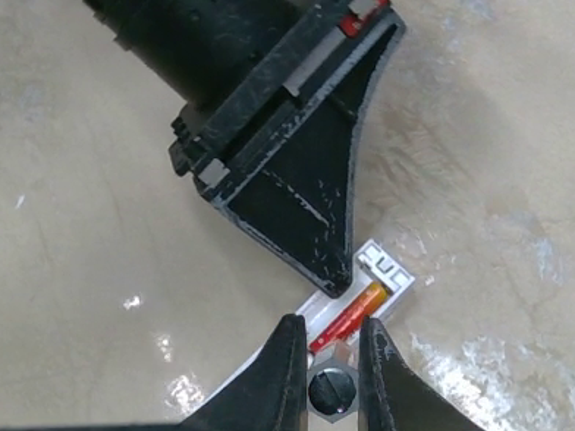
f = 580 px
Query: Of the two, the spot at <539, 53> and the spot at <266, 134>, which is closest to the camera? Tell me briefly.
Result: The spot at <266, 134> is nearer.
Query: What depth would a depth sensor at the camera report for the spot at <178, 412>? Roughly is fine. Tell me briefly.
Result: Roughly 11 inches from the viewpoint.
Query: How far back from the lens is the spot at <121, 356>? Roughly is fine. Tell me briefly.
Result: It's 12 inches away.
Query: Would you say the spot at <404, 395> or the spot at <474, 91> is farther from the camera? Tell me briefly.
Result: the spot at <474, 91>
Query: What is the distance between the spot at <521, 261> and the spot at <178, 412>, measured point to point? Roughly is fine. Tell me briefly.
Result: About 7 inches.
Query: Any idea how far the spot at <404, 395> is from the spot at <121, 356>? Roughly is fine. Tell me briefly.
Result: The distance is about 9 inches.
